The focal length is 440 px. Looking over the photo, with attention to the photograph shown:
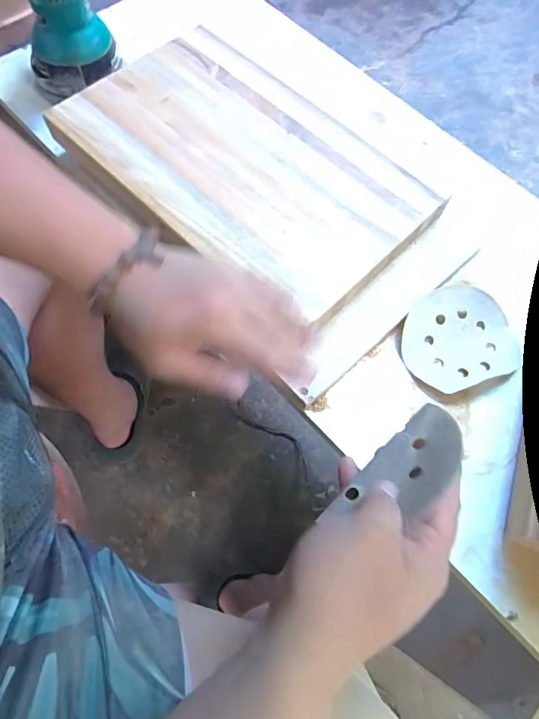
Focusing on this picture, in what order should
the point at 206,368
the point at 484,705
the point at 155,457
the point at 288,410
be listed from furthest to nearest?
the point at 288,410, the point at 155,457, the point at 484,705, the point at 206,368

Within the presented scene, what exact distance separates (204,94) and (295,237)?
22.5cm

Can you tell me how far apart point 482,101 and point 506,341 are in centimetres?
129.0

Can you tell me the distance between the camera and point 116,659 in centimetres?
29.2

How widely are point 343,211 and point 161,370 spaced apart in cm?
26.1

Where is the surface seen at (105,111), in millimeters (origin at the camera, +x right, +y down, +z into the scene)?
(-183, -276, 488)

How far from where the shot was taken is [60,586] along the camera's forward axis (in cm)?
33.1

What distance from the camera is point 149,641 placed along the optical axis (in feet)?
1.03

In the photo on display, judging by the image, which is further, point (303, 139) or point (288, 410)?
point (288, 410)

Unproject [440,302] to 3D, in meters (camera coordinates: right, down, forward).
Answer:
(0.181, -0.060, 0.464)

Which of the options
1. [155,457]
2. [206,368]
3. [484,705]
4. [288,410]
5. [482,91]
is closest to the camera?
[206,368]

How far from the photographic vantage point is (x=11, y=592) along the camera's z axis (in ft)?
1.00

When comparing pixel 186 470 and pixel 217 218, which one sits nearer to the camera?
pixel 217 218

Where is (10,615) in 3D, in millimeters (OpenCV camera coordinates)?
(-172, 169, 291)

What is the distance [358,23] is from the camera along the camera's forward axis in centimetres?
153.7

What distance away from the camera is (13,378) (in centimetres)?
44.1

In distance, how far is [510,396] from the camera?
1.427 ft

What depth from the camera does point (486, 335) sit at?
459 millimetres

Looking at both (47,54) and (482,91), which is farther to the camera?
(482,91)

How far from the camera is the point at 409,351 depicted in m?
0.45

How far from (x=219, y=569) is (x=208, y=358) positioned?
0.66 meters

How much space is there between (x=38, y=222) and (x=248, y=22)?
1.915ft

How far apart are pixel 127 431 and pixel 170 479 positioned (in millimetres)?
128
